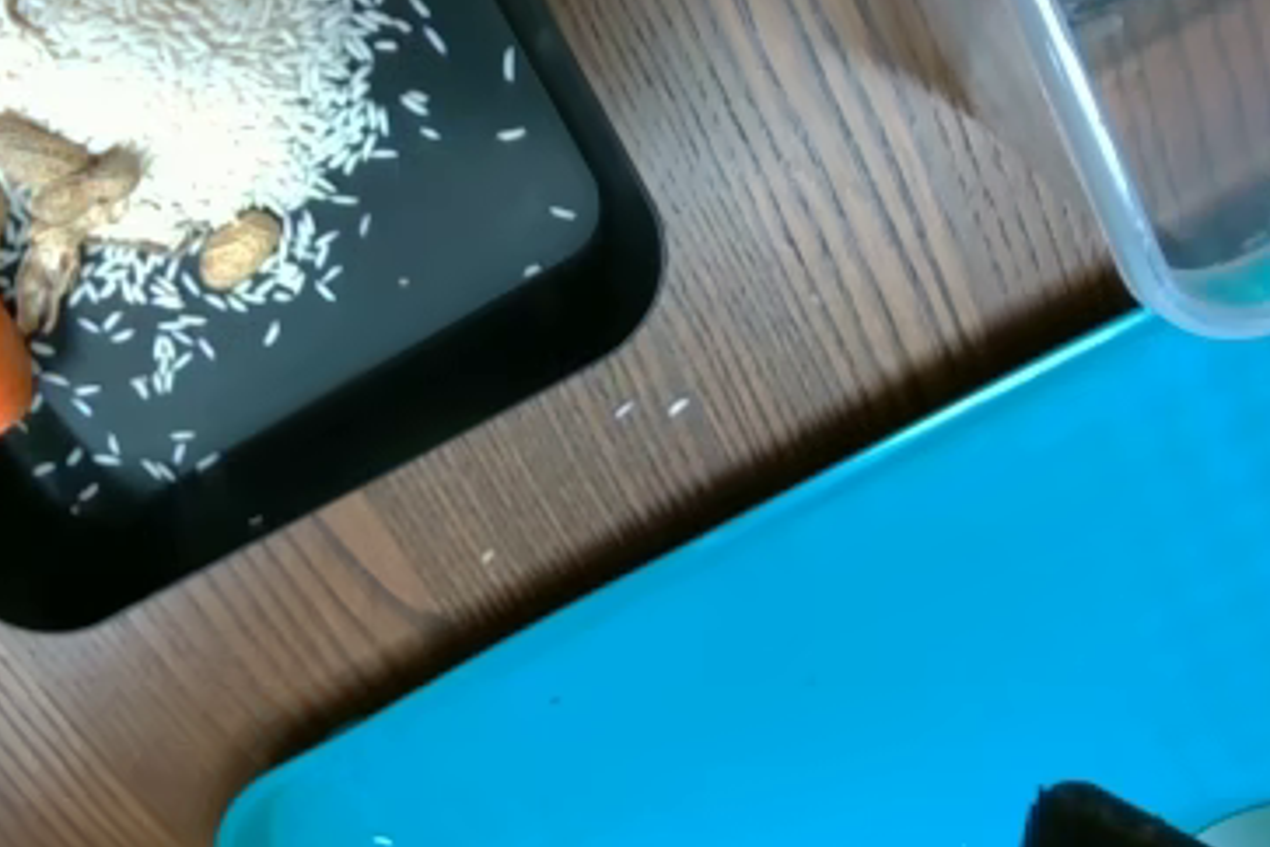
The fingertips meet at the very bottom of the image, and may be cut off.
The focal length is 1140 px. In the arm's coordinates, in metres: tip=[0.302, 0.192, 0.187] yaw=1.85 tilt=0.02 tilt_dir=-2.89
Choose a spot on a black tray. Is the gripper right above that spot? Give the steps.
Black tray: pixel (491, 292)
Spot straight below the gripper: (481, 217)
Error right in the image ≈ 0.002 m
Error up in the image ≈ -0.018 m
Image right, in the arm's axes = (cos(yaw), sin(yaw)) = (cos(1.85), sin(1.85)) = (-0.276, 0.961)
Image up, in the arm's axes = (-sin(yaw), cos(yaw)) = (-0.961, -0.276)
Move = error right × image right + error up × image up = 0.002 × (-0.276, 0.961) + (-0.018) × (-0.961, -0.276) = (0.017, 0.007) m
Goal = tip + move = (0.302, 0.192) + (0.017, 0.007) = (0.319, 0.199) m
Distance to move = √(0.017² + 0.007²) = 0.018 m
Lined up (within 0.02 m)? 0.018 < 0.02, so yes
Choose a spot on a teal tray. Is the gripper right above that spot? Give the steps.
Teal tray: pixel (1198, 579)
Spot straight below the gripper: (481, 217)
Error right in the image ≈ 0.199 m
Error up in the image ≈ -0.099 m
Image right, in the arm's axes = (cos(yaw), sin(yaw)) = (cos(1.85), sin(1.85)) = (-0.276, 0.961)
Image up, in the arm's axes = (-sin(yaw), cos(yaw)) = (-0.961, -0.276)
Move = error right × image right + error up × image up = 0.199 × (-0.276, 0.961) + (-0.099) × (-0.961, -0.276) = (0.040, 0.219) m
Goal = tip + move = (0.302, 0.192) + (0.040, 0.219) = (0.342, 0.411) m
Distance to move = √(0.040² + 0.219²) = 0.223 m
Lined up (within 0.02 m)? 0.223 ≥ 0.02, so no
